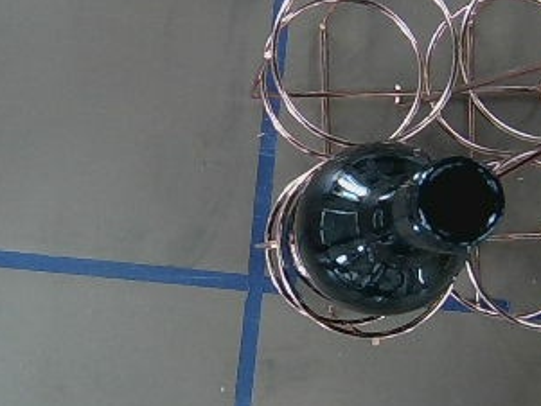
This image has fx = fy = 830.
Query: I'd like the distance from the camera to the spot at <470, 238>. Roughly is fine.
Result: Around 24 cm.
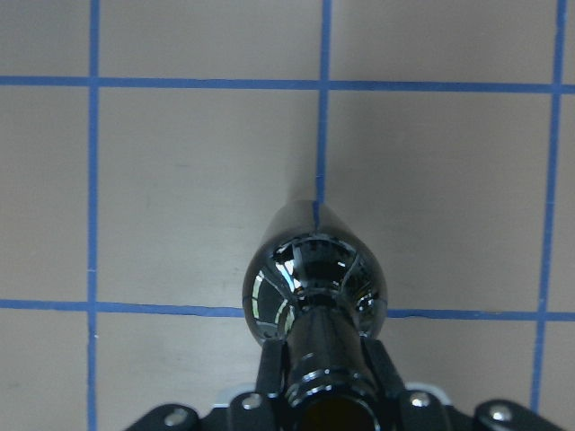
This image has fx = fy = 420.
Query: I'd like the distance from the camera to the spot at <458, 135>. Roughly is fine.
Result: Around 43 cm.
